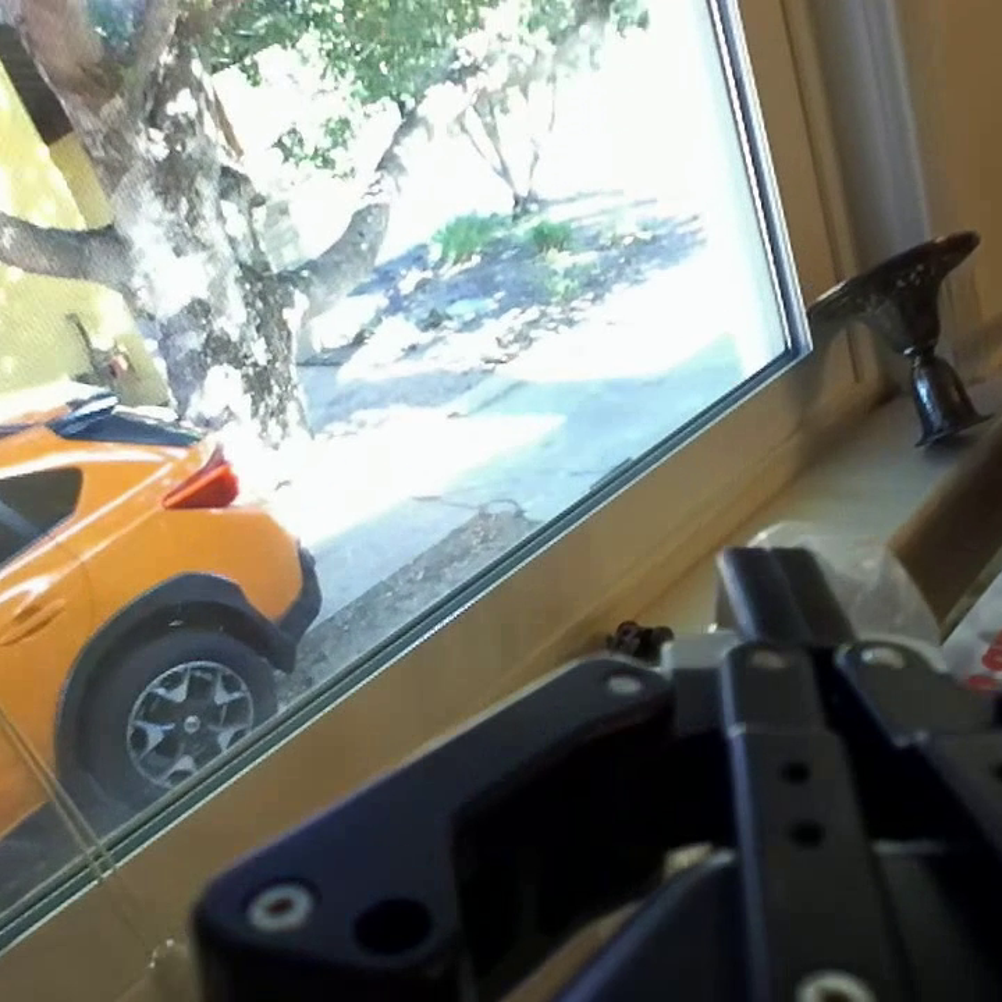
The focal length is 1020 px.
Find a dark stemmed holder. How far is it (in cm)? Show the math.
Location: (885, 297)
Endpoints: (884, 261), (964, 429)
Size in pixels = √((964 - 884)² + (429 - 261)²) = 186 px
Actual size ≈ 9.5 cm
Depth = focal length × actual size / size in pixels = 1020 × 9.5 / 186 = 52.1 cm
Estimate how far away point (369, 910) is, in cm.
8.6
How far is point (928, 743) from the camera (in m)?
0.102
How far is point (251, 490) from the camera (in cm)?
38.8
